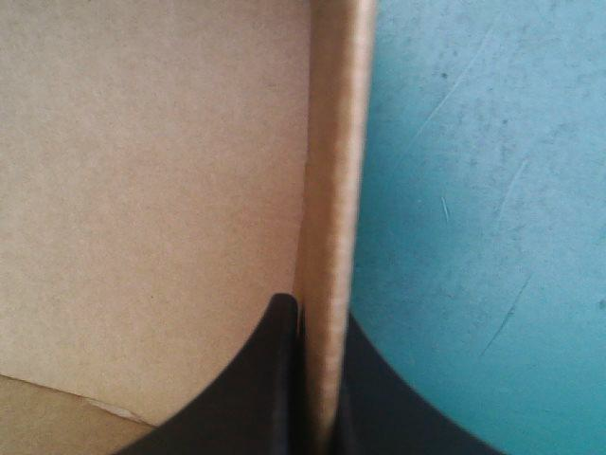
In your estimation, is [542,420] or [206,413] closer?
[206,413]

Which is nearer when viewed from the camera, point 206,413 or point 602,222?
point 206,413

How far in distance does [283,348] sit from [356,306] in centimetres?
13.2

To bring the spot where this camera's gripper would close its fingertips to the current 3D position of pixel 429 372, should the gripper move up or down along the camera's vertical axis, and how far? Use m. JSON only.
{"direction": "down", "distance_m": 0.044}

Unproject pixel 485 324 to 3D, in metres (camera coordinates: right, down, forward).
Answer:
(0.081, 0.053, 0.208)

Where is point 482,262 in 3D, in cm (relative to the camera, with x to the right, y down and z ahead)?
(7.8, 2.4, 20.3)

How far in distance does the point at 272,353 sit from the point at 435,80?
0.147 meters

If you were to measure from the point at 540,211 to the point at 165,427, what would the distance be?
0.178m

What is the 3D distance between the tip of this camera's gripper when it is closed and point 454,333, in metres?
0.114

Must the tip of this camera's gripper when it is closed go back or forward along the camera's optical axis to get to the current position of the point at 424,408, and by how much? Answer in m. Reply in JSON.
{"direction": "back", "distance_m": 0.050}

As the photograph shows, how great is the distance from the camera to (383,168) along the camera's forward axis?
8.09 inches

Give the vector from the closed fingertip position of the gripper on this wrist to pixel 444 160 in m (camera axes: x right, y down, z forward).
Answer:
(0.059, -0.051, 0.077)

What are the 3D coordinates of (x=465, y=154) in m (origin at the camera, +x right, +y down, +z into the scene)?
(0.069, -0.021, 0.198)

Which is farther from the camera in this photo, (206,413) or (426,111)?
(426,111)

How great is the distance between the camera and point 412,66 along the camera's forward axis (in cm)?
19.6

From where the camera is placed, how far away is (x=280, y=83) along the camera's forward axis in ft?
0.602

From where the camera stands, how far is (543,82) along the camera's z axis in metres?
0.187

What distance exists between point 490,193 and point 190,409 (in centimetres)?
16.3

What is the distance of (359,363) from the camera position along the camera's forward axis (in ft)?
0.283

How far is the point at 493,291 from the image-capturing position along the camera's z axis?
8.05 inches

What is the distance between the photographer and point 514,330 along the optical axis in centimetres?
20.5

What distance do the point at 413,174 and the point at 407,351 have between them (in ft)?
0.267

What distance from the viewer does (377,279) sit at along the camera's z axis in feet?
0.702

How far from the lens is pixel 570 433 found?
20.8 centimetres

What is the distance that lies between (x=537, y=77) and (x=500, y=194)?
4.9cm
